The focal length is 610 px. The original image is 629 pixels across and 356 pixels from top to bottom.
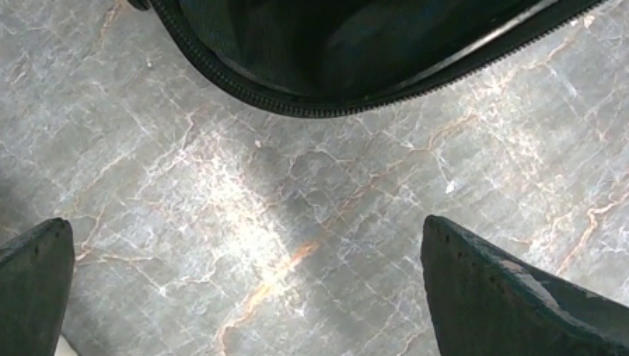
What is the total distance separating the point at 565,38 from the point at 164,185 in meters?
0.225

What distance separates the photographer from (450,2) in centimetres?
22.7

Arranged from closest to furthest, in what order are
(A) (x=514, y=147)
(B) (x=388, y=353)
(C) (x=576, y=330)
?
(C) (x=576, y=330) < (A) (x=514, y=147) < (B) (x=388, y=353)

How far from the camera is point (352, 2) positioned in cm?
26.5

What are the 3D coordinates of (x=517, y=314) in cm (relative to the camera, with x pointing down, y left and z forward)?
(2.1, -3.1, 9.8)

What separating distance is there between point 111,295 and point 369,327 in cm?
14.8

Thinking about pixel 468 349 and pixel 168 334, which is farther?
pixel 168 334

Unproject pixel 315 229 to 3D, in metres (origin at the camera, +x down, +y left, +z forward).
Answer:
(0.028, 0.000, 0.338)

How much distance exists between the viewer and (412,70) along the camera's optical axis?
0.216m

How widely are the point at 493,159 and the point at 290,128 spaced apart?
4.37 inches

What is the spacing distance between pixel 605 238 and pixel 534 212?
44 millimetres

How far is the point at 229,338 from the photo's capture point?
1.147ft

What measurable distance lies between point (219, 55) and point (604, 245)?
0.827 feet

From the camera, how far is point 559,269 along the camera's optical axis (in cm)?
35.6

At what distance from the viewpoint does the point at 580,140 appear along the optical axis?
339 mm

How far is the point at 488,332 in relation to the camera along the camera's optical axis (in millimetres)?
110

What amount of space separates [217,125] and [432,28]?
0.444ft

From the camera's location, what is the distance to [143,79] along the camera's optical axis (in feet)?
1.017

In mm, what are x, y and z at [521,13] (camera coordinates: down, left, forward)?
(-56, -69, 209)

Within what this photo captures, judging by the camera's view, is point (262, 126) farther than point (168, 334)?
No

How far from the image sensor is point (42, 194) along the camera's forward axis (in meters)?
0.319

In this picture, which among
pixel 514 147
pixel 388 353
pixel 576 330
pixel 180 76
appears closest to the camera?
pixel 576 330

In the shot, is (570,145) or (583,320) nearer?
(583,320)
